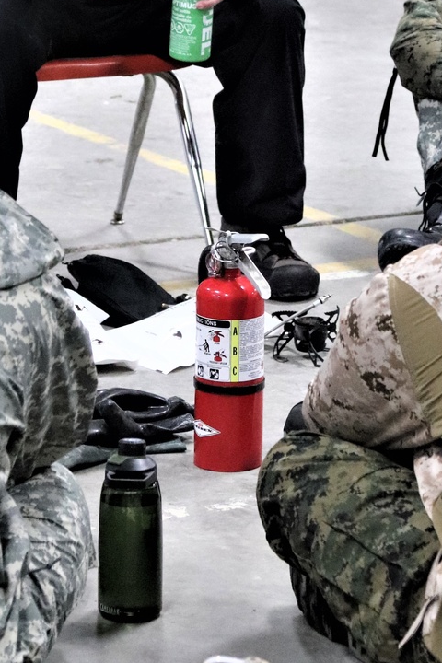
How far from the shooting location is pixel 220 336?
11.4 feet

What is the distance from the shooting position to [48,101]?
21.6ft

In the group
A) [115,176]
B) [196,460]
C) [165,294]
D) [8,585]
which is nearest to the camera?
[8,585]

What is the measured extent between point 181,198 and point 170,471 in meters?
1.95

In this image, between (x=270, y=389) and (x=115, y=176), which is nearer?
(x=270, y=389)

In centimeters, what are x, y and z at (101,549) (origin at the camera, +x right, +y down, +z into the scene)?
(-19, 34, 297)

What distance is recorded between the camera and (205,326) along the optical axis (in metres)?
3.47

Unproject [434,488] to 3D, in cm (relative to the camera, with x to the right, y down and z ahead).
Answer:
(29, 21, 258)

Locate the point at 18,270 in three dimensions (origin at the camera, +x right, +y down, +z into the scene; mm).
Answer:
(-267, -81, 2445)

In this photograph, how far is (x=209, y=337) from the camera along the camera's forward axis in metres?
3.49

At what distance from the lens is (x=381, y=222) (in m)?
5.22

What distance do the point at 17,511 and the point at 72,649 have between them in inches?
15.4

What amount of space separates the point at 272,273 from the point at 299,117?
0.47m

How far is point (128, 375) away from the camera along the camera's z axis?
4048mm

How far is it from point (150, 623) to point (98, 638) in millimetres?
94

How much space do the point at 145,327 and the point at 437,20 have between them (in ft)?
3.96

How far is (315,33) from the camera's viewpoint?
24.4ft

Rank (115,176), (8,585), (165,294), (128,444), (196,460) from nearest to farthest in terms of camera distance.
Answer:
(8,585)
(128,444)
(196,460)
(165,294)
(115,176)

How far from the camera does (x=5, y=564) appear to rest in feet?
8.19

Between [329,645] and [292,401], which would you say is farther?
[292,401]

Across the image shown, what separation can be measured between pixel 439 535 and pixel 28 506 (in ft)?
2.07

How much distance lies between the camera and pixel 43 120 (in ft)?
20.7

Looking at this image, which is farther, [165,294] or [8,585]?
[165,294]
